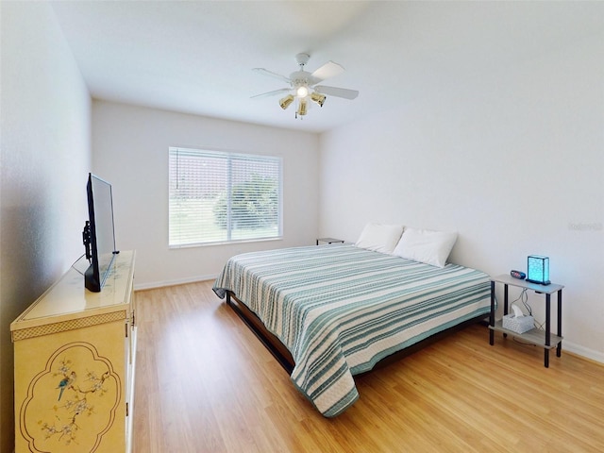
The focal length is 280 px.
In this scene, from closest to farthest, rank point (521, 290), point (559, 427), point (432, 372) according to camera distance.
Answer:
point (559, 427)
point (432, 372)
point (521, 290)

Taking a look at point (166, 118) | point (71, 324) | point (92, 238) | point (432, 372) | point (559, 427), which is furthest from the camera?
point (166, 118)

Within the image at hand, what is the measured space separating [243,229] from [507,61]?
394 centimetres

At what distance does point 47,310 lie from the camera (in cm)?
114

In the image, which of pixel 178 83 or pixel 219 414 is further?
pixel 178 83

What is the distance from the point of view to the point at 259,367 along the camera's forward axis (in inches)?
83.3

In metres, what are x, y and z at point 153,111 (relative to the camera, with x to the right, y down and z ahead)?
(-2.07, -1.60, 3.83)

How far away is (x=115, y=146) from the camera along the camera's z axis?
11.9 feet

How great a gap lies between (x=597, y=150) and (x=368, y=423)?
8.66 feet

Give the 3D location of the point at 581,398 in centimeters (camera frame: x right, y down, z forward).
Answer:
(180, 111, 177)

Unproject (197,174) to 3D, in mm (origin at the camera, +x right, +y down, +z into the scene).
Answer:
(-1602, -805, 4227)

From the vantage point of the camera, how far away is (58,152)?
1.99 meters

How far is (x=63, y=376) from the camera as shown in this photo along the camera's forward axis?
1104mm

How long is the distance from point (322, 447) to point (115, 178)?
3847 millimetres

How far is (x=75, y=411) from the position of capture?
1.12 metres

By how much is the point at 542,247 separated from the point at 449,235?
81 cm

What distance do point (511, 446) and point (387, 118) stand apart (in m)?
3.65

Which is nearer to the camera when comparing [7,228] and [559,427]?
[7,228]

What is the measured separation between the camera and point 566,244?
7.64 ft

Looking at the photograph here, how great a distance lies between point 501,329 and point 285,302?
190cm

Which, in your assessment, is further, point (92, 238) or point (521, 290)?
point (521, 290)

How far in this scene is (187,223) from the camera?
4.18 m

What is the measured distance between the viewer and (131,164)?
12.3 feet
